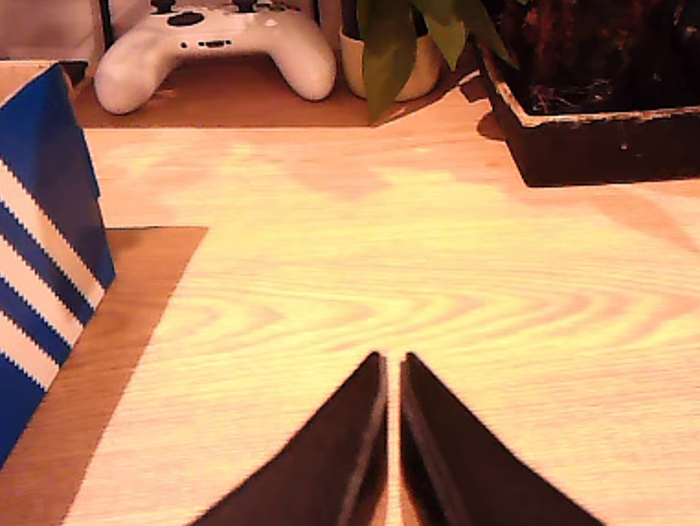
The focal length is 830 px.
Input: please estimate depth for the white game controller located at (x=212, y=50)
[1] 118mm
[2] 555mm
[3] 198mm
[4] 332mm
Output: [2]
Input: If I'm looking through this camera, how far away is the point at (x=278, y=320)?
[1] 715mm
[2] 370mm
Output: [2]
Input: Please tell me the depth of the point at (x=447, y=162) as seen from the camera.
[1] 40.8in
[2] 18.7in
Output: [2]
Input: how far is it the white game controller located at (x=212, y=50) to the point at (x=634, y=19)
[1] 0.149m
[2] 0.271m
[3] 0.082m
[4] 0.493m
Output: [2]
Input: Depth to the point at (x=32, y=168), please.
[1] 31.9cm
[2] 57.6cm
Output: [1]
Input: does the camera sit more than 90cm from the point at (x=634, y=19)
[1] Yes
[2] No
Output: [2]
